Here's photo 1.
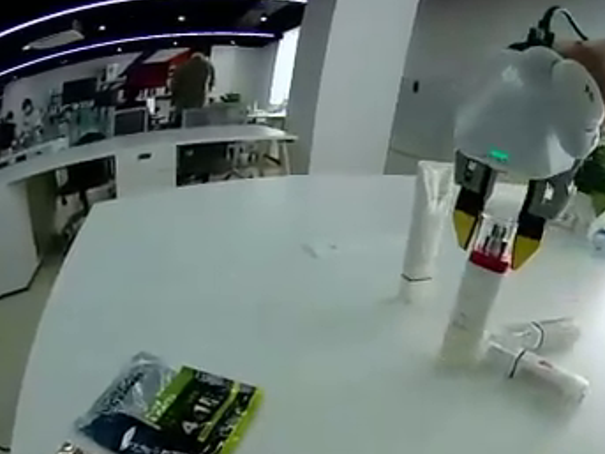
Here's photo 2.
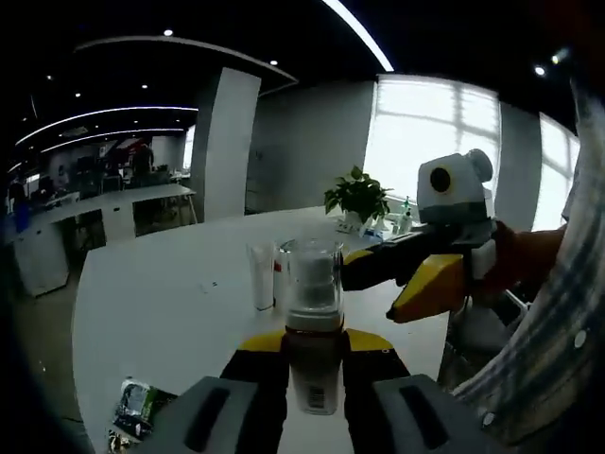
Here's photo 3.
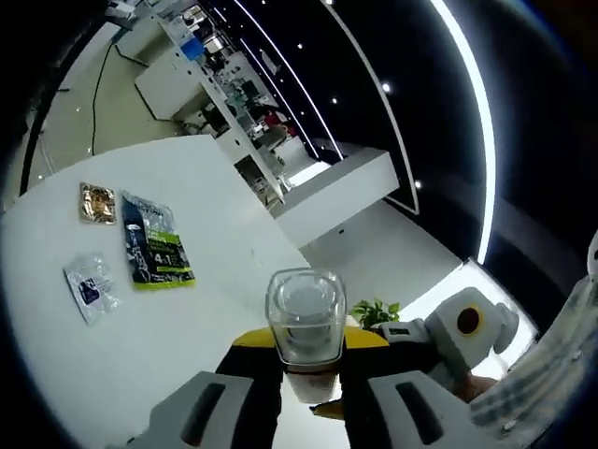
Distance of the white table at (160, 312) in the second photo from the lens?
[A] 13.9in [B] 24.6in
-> A
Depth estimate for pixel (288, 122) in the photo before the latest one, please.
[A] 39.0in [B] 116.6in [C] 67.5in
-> B
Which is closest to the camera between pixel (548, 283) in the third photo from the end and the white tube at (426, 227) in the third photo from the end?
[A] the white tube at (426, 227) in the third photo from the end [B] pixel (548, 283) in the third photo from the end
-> A
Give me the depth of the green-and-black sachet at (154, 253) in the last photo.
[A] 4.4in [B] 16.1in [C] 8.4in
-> C
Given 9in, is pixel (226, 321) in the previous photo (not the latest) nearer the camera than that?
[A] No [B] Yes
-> A
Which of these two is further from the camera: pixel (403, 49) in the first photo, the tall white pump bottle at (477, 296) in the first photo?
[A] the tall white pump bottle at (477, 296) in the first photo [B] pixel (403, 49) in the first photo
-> B
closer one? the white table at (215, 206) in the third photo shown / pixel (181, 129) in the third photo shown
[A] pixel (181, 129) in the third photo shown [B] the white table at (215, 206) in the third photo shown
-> B
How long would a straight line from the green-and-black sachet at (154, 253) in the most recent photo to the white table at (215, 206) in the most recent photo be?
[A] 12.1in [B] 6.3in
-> A
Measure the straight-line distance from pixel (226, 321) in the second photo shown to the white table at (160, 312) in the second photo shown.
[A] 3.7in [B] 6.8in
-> B
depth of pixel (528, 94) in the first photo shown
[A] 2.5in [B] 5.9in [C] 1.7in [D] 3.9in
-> B
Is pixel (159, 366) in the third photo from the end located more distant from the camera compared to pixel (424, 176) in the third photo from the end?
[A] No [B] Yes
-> A
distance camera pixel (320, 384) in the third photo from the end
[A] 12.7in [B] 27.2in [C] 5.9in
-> A
